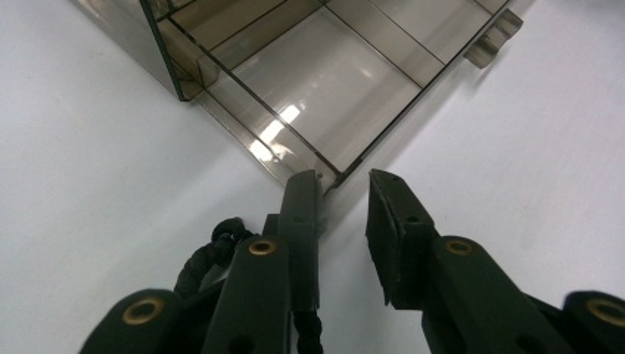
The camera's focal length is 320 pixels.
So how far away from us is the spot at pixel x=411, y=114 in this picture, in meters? Around 0.143 meters
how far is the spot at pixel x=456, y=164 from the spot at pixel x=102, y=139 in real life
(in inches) Around 5.6 inches
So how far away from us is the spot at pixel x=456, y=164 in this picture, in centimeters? Around 13.7 centimeters
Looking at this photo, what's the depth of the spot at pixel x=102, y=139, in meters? Around 0.118 meters
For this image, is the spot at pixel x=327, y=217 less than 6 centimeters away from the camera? Nope
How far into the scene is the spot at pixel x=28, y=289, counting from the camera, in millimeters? Around 98 millimeters
